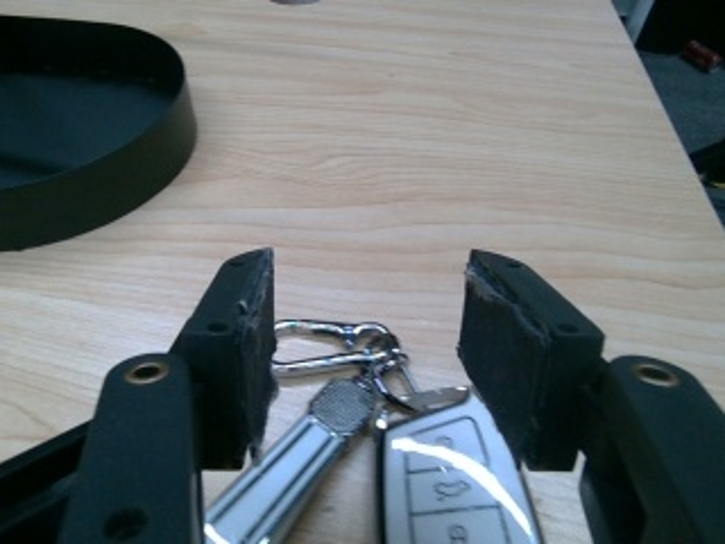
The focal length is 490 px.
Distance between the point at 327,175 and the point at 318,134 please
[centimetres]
3.6 centimetres.
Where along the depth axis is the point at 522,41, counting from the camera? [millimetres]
348 millimetres.
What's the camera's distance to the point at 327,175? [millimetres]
233 millimetres.
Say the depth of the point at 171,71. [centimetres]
26.6 centimetres.
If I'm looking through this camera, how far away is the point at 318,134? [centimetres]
25.7 centimetres.
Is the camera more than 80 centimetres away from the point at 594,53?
No.
